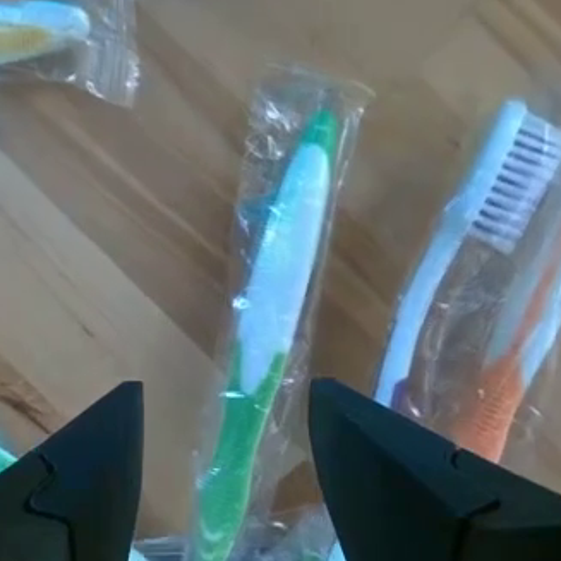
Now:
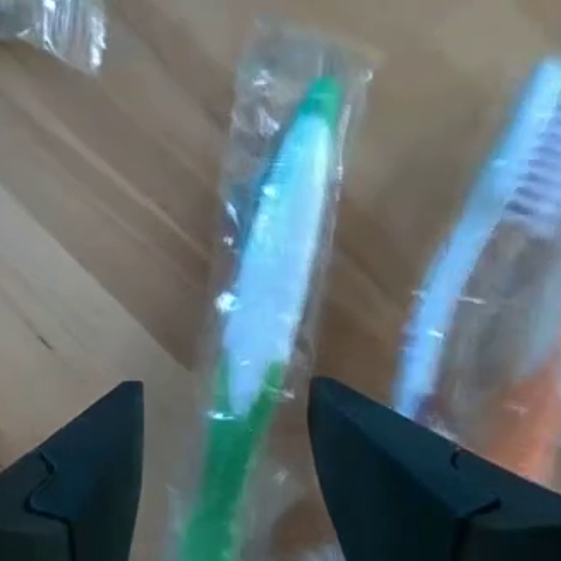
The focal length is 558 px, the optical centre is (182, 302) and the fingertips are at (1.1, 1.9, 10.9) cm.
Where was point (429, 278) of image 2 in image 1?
[407, 284]
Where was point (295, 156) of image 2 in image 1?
[299, 180]
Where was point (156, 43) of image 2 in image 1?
[182, 81]
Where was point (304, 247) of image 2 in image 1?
[305, 260]
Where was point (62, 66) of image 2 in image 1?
[102, 102]
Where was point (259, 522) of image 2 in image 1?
[265, 484]
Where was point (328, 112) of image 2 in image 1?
[327, 142]
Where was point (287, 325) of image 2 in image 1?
[290, 323]
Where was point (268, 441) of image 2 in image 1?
[273, 417]
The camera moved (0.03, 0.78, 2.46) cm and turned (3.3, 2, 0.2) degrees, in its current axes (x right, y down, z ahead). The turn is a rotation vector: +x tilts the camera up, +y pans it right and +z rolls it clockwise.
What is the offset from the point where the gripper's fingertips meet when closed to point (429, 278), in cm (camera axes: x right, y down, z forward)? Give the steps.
Same point in image 1: (407, 284)
Lens distortion: small
Corrected for the turn = (407, 284) rotated by (-3.3, -2, -0.2) degrees = (385, 315)
Shift in x = 385 - 429 = -44 px
Pixels from centre = 385 - 182 = 203 px
Depth = (focal length * move right - pixels from centre * move ahead) / shift = (558 * 0.03 - 203 * 2.46) / (-44) = (16.74 - 499.38) / (-44) = -482.64 / (-44) = 11.0 cm
Right of the camera = (x - centre x) * depth / focal length = (429 - 182) * 11.0 / 558 = 4.9 cm
Down from the camera = (y - centre y) * depth / focal length = (278 - 302) * 11.0 / 558 = -0.5 cm
From the fingertips = (right, down, depth) - fingertips = (4.9, -0.5, 11.0) - (1.1, 1.9, 10.9) = (3.8, -2.4, 0.1) cm
Between the fingers? no
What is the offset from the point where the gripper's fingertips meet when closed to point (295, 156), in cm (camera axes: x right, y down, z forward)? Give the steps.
Same point in image 1: (299, 180)
Lens distortion: small
Corrected for the turn = (299, 180) rotated by (-3.3, -2, -0.2) degrees = (277, 214)
Shift in y = 214 - 156 = 58 px
Pixels from centre = 214 - 302 = -88 px
Depth = (focal length * move down - pixels from centre * move ahead) / shift = (558 * 0.78 - (-88) * 2.46) / 58 = (435.24 - (-216.48)) / 58 = 651.72 / 58 = 11.2 cm
Right of the camera = (x - centre x) * depth / focal length = (295 - 182) * 11.2 / 558 = 2.3 cm
Down from the camera = (y - centre y) * depth / focal length = (156 - 302) * 11.2 / 558 = -2.9 cm
From the fingertips = (right, down, depth) - fingertips = (2.3, -2.9, 11.2) - (1.1, 1.9, 10.9) = (1.2, -4.8, 0.3) cm
Between the fingers? no
